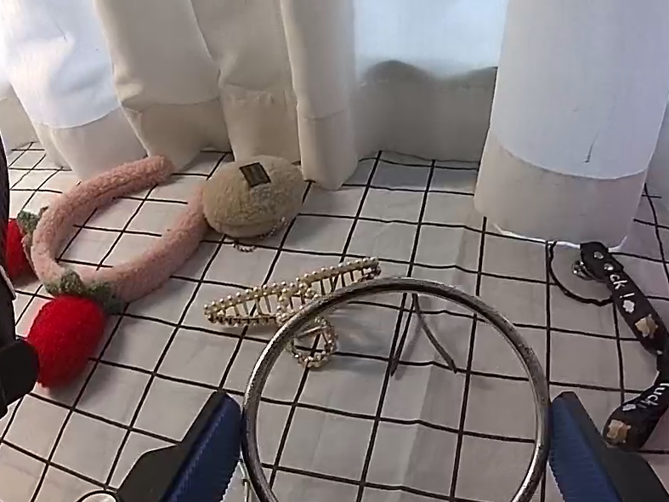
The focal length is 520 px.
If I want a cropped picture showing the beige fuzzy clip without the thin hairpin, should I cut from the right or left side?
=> Right.
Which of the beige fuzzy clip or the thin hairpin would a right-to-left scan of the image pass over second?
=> The beige fuzzy clip.
